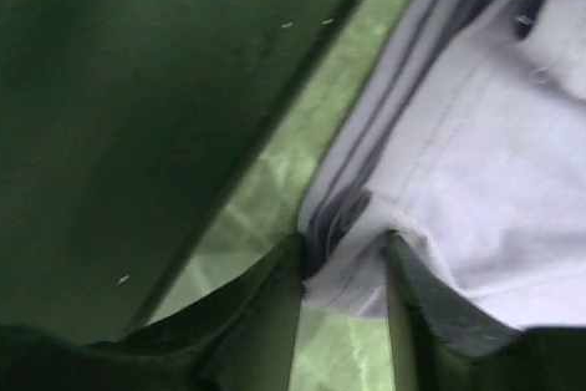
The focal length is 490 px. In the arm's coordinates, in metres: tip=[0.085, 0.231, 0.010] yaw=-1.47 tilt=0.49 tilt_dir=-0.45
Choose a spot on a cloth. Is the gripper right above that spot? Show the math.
Cloth: at (561, 168)
Spot straight below the gripper: (341, 244)
Error right in the picture: about 0.072 m
Error up in the picture: about 0.018 m
Picture right, in the arm's axes = (cos(yaw), sin(yaw)) = (cos(-1.47), sin(-1.47)) = (0.101, -0.995)
Picture up, in the arm's axes = (-sin(yaw), cos(yaw)) = (0.995, 0.101)
Move = error right * picture right + error up * picture up = 0.072 * (0.101, -0.995) + 0.018 * (0.995, 0.101) = (0.025, -0.070) m
Goal = tip + move = (0.085, 0.231) + (0.025, -0.070) = (0.110, 0.161) m
Length of the move = sqrt(0.025^2 + (-0.070)^2) = 0.074 m
Lined up (within 0.02 m)? 0.074 >= 0.02, so no
